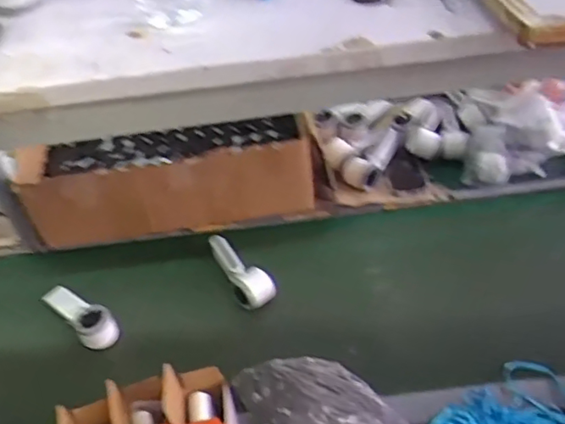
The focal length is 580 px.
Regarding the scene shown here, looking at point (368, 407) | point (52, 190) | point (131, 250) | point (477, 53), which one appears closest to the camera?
point (477, 53)

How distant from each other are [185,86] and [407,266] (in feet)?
2.88

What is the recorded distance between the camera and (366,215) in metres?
1.30

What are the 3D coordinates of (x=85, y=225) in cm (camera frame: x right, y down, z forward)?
(-40.9, 2.7, 119.8)

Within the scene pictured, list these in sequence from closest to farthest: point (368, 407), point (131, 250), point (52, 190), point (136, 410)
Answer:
point (136, 410)
point (368, 407)
point (52, 190)
point (131, 250)

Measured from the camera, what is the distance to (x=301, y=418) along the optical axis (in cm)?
79.8

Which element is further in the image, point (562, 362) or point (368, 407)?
point (562, 362)

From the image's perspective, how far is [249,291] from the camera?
1051 millimetres

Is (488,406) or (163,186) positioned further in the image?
(163,186)

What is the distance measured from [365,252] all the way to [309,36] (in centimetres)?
74.4

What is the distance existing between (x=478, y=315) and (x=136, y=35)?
0.98 m

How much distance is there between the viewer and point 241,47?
1.697 feet

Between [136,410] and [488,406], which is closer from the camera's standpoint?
[136,410]

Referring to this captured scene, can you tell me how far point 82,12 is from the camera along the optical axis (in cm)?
59.8

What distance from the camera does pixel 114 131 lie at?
532 millimetres

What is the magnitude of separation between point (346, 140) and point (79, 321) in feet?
2.41

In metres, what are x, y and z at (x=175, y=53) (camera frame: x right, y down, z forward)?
(-0.095, -0.140, 0.514)

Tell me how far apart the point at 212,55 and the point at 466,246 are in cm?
94.2

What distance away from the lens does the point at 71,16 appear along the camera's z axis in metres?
0.59

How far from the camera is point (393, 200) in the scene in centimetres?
131.5

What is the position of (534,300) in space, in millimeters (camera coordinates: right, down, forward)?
(533, 188, 1249)

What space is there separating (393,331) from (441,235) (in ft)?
0.79

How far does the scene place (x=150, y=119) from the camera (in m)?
0.53
